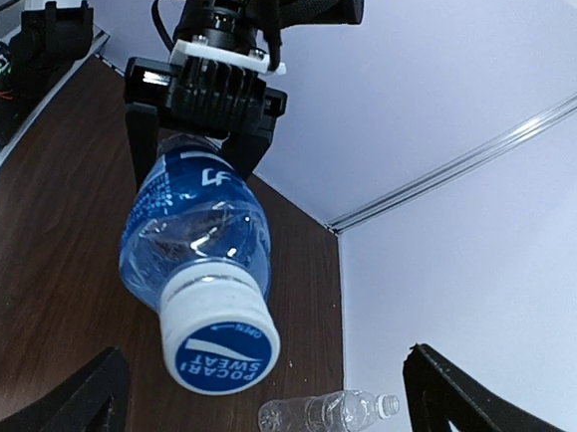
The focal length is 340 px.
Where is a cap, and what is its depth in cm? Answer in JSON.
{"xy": [221, 339], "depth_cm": 7.1}
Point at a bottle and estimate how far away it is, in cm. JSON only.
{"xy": [194, 242], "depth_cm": 10.4}
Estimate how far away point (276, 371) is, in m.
0.500
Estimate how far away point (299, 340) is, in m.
0.576
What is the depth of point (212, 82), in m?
0.168
